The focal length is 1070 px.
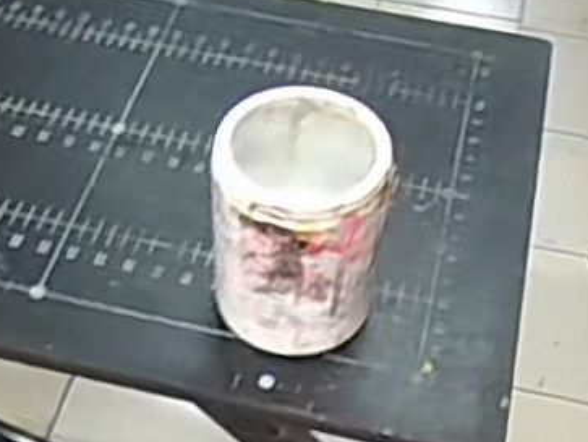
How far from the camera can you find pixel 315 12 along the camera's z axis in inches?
35.81

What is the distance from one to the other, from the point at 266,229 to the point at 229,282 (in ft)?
0.23

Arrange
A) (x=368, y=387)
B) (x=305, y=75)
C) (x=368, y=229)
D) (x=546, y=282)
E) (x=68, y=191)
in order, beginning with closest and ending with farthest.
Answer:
(x=368, y=229), (x=368, y=387), (x=68, y=191), (x=305, y=75), (x=546, y=282)

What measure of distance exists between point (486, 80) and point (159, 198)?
0.962 ft

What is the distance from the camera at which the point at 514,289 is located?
2.364 ft

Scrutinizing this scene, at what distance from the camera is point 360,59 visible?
873mm

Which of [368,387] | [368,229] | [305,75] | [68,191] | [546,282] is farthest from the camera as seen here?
[546,282]

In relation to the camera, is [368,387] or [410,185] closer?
[368,387]

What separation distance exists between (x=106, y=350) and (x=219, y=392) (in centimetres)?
7.8

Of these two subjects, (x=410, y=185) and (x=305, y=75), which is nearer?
(x=410, y=185)

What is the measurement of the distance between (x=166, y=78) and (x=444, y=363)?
13.33 inches

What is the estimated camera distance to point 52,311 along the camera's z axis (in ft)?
2.26

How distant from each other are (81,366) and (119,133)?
0.21 m

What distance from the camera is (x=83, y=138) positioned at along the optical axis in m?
0.80

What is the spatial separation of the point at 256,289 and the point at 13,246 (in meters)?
0.20

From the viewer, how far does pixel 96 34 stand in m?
0.88

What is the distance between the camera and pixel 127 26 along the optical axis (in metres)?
0.89

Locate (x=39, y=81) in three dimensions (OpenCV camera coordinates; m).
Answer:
(-0.209, -0.114, 0.872)

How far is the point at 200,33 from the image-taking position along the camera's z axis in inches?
35.08

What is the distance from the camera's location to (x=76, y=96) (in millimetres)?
872

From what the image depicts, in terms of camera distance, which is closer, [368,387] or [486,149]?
[368,387]

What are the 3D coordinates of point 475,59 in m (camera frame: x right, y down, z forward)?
(0.149, -0.133, 0.885)

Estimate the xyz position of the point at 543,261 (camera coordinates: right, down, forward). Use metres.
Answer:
(0.452, 0.074, 1.944)
